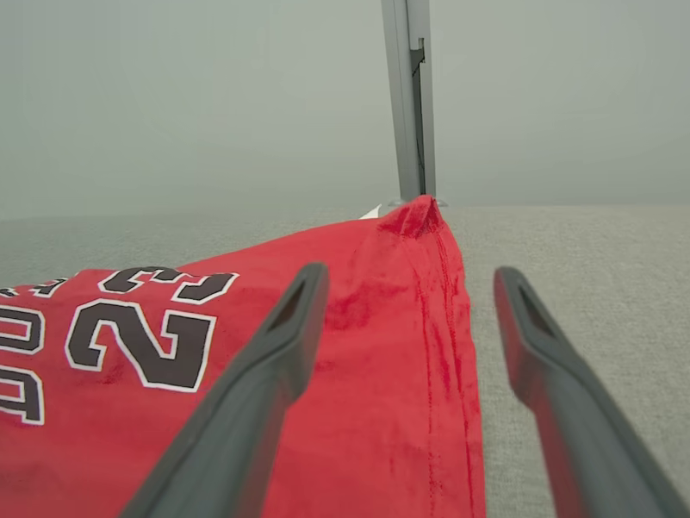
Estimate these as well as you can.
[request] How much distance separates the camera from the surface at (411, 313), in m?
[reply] 0.268 m
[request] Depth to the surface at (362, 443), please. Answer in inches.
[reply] 7.9 in
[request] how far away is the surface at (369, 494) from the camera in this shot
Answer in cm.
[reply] 18.2 cm
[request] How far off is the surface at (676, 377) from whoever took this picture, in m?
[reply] 0.195 m
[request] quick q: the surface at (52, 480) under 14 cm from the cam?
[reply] No
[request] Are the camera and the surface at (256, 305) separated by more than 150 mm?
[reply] Yes
